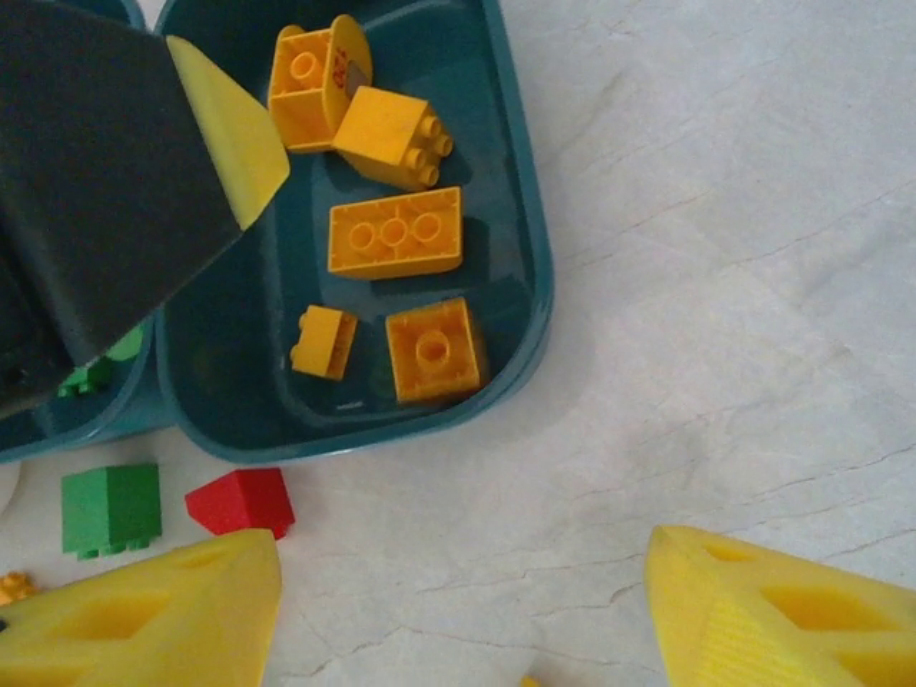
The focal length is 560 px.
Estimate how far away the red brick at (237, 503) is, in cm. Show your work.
Real size ≈ 4.6 cm
Endpoints: (186, 503), (291, 503)
Size in pixels = 291 - 186 = 105 px
Distance from the camera = focal length * real size / size in pixels = 560 * 4.6 / 105 = 24.5 cm
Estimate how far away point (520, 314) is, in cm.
24.6
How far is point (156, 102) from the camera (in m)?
0.097
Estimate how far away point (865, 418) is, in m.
0.199
